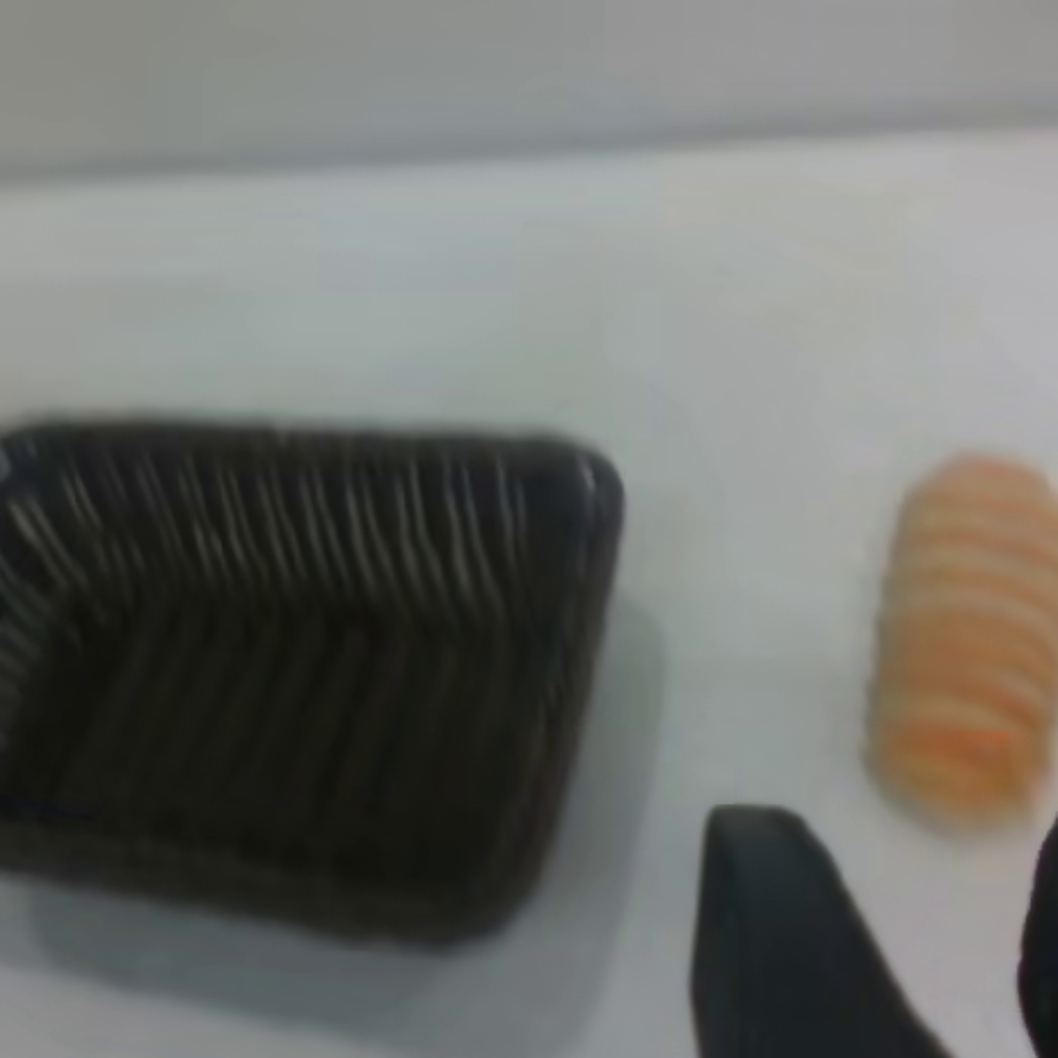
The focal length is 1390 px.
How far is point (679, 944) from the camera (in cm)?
48.9
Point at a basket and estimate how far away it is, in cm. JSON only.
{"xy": [231, 661], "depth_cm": 61.3}
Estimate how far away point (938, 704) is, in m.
0.471
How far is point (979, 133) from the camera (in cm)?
69.6
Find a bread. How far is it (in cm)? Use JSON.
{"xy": [974, 661], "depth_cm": 47.4}
